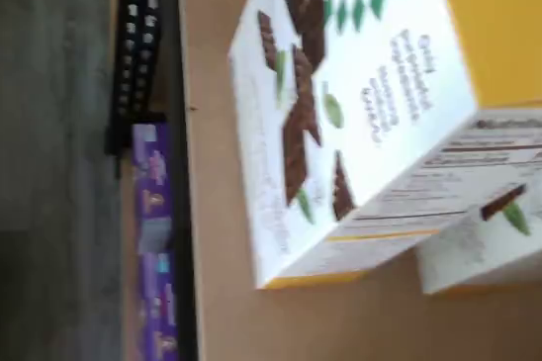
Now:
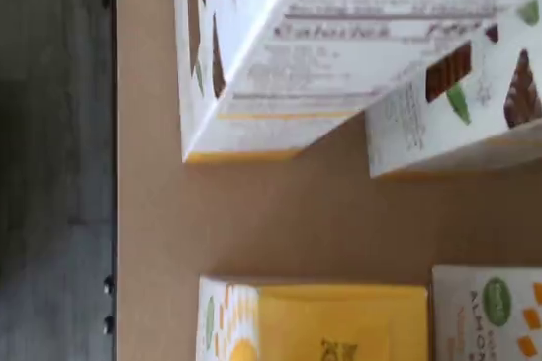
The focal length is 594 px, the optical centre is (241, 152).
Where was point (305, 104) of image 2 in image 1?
[406, 224]
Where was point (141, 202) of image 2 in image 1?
[225, 329]
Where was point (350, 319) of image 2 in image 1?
out of view
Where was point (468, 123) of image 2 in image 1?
[528, 235]
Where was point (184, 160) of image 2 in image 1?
[261, 287]
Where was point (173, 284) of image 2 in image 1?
out of view
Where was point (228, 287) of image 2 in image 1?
out of view
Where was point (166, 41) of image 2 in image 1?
[235, 180]
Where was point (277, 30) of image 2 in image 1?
[428, 161]
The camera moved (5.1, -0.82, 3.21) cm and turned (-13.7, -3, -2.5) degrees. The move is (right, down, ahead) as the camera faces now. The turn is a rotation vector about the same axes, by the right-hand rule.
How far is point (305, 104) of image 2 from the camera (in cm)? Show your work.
Same point in image 1: (406, 224)
Lens distortion: small
With the camera's turn undone = (406, 224) rotated by (13.7, 3, 2.5) degrees = (440, 89)
Disparity in x = 440 - 305 = 135 px
Pixels from centre = 440 - 241 = 199 px
Depth = (focal length * move right - pixels from centre * move ahead) / disparity = (594 * 5.1 - 199 * 3.21) / 135 = (3029.4 - 638.79) / 135 = 2390.61 / 135 = 17.7 cm
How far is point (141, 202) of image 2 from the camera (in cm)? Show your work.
Same point in image 1: (225, 329)
Lens distortion: small
With the camera's turn undone = (225, 329) rotated by (13.7, 3, 2.5) degrees = (252, 182)
Disparity in x = 252 - 141 = 111 px
Pixels from centre = 252 - 241 = 11 px
Depth = (focal length * move right - pixels from centre * move ahead) / disparity = (594 * 5.1 - 11 * 3.21) / 111 = (3029.4 - 35.31) / 111 = 2994.09 / 111 = 27.0 cm
